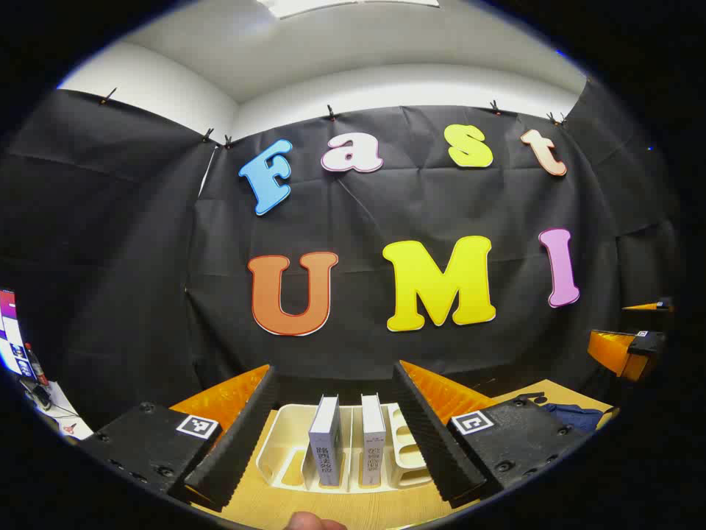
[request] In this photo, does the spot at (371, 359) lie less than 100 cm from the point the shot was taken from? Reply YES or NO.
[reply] YES.
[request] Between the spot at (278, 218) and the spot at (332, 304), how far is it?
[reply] 41 cm.
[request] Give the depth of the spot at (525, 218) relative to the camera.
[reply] 65 cm.
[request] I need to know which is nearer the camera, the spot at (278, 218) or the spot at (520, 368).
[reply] The spot at (520, 368).
